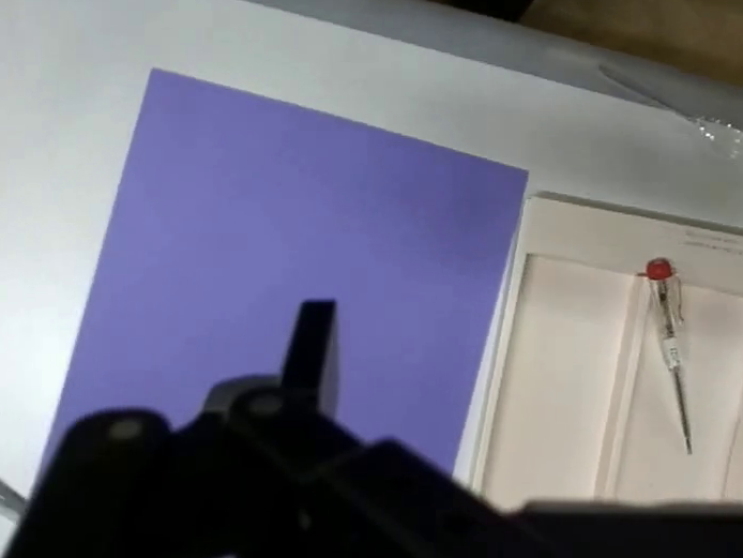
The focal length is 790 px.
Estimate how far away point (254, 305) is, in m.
0.51
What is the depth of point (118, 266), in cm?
50.5
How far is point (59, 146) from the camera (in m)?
0.50
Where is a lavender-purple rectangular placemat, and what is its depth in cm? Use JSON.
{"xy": [289, 206], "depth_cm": 51.5}
